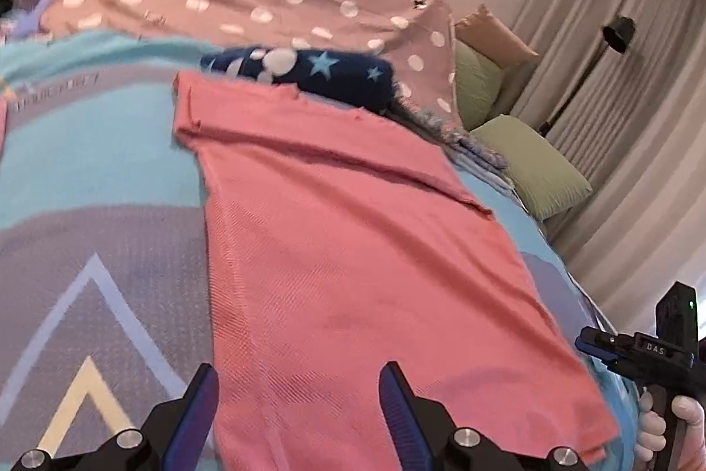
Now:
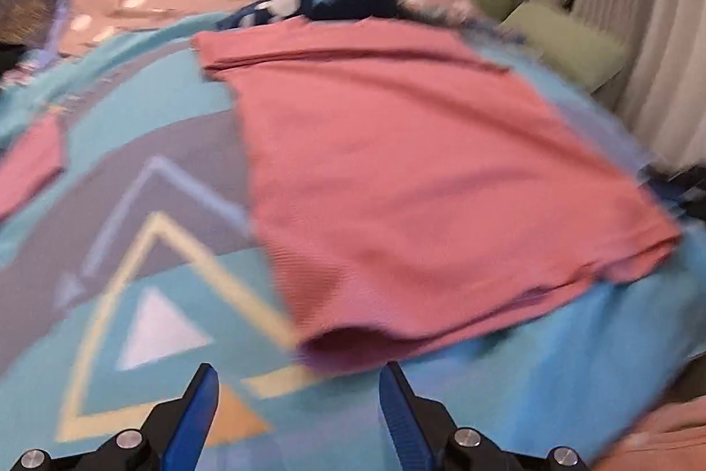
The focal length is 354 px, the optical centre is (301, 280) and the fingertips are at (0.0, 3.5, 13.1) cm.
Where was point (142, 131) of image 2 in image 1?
[90, 197]
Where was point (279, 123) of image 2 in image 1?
[251, 253]
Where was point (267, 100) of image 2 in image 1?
[242, 211]
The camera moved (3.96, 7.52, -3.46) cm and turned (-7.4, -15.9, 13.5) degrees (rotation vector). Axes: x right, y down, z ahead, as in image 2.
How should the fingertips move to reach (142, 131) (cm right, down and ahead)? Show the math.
Same point in image 1: (90, 197)
Lens distortion: too large to triangulate
Depth by eye ≈ 27.1 cm
Right of the camera ≈ -14.1 cm
Down from the camera ≈ -13.3 cm
Offset = (right, down, depth) - fingertips = (-14.1, -13.3, 27.1) - (0.0, 3.5, 13.1) = (-14.1, -16.8, 14.0) cm
Between the fingers? no
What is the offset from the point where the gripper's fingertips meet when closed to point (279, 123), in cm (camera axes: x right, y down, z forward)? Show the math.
Same point in image 1: (251, 253)
Lens distortion: too large to triangulate
Depth by eye ≈ 23.2 cm
Right of the camera ≈ -1.5 cm
Down from the camera ≈ -11.1 cm
Offset = (right, down, depth) - fingertips = (-1.5, -11.1, 23.2) - (0.0, 3.5, 13.1) = (-1.5, -14.6, 10.1) cm
Between the fingers? no
